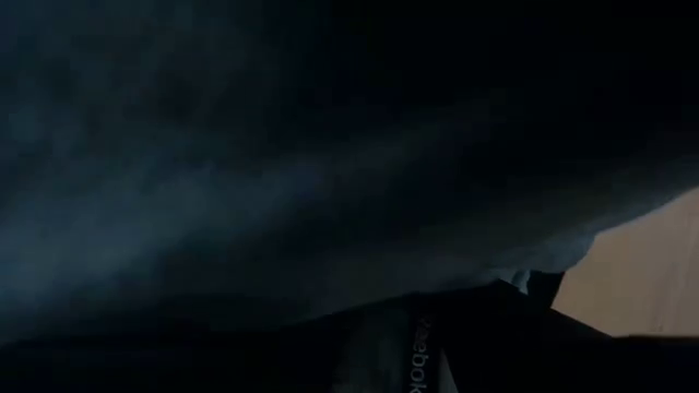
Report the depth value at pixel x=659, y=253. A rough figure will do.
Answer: 19 cm.
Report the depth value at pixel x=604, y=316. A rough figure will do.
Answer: 18 cm.
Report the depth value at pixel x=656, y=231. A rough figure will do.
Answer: 19 cm.
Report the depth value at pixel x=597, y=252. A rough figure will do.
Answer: 18 cm.
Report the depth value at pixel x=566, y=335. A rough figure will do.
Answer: 5 cm.
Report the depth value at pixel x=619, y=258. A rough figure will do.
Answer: 19 cm.
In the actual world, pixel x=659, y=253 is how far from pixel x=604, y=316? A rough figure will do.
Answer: 5 cm.
